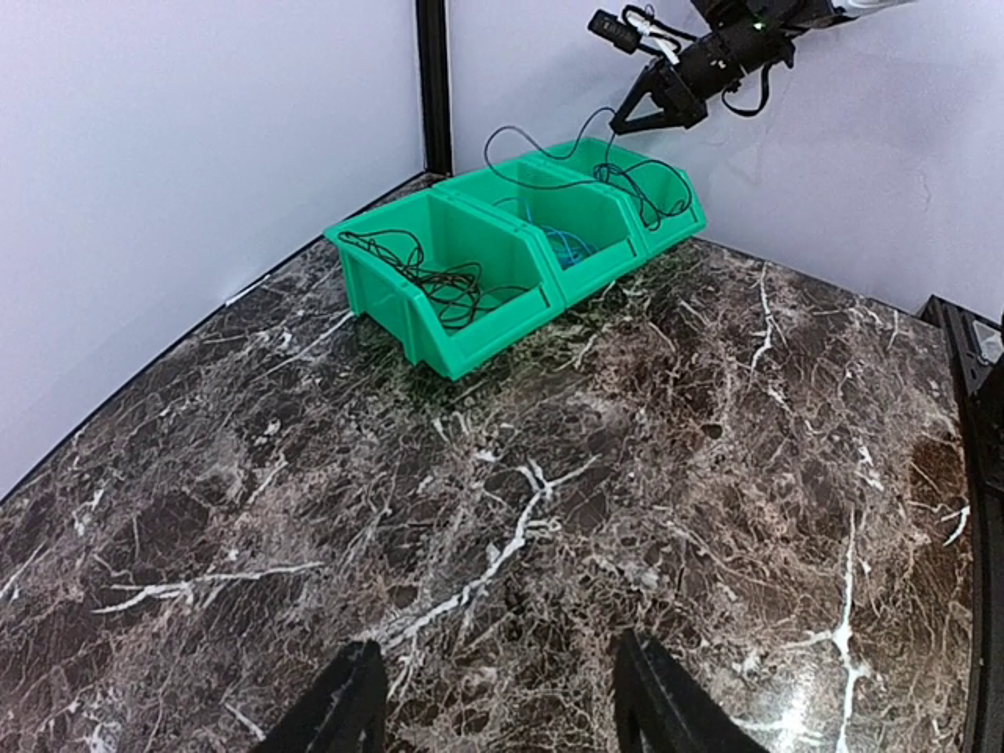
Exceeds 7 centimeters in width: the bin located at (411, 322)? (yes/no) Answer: Yes.
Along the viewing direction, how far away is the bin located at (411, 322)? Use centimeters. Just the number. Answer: 39.9
